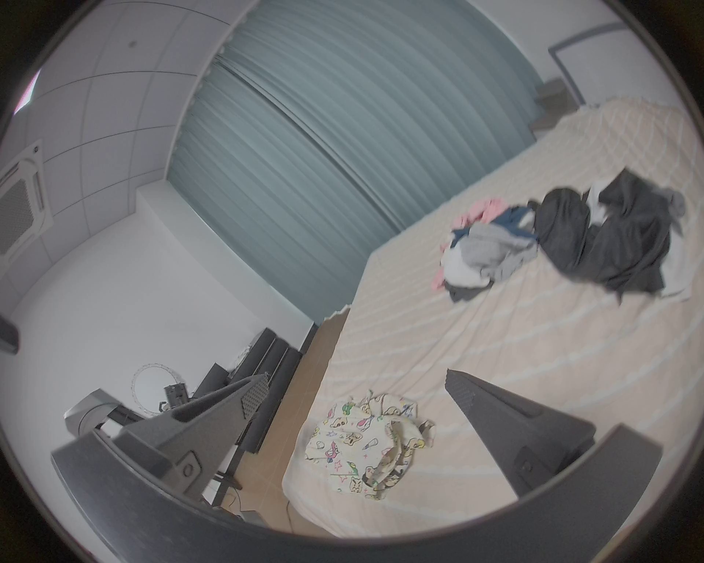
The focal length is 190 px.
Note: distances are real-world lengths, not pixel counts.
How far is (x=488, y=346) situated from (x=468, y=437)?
0.184m

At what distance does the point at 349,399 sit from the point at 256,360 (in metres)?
1.620

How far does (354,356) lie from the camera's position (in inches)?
26.68

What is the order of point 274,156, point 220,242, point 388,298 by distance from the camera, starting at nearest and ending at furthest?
point 388,298
point 274,156
point 220,242

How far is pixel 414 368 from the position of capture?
0.438m

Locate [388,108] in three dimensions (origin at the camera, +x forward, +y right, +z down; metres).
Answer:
(1.033, 0.262, -1.216)

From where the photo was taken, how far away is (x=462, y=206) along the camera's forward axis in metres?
0.876

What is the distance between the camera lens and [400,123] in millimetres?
1078

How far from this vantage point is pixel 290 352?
81.29 inches

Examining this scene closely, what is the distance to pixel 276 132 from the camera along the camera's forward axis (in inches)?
49.71

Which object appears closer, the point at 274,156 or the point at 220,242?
the point at 274,156

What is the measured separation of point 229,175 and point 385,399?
7.217 ft

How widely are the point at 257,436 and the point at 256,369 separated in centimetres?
65.2

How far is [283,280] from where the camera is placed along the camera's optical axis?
2184 millimetres

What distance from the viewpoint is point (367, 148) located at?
1229 millimetres

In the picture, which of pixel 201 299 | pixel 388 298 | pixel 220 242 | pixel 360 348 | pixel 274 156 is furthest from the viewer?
pixel 220 242

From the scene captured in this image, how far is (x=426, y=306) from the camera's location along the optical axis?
1.907 feet

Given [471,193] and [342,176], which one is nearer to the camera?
[471,193]

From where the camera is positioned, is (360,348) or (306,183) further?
(306,183)

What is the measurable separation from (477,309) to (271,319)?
212.8 cm

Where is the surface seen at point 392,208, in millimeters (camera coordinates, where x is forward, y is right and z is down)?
(1451, 333, -590)

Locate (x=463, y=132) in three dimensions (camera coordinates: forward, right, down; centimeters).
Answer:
(100.5, 79.4, -105.3)

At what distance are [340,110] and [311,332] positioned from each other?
2.356 metres
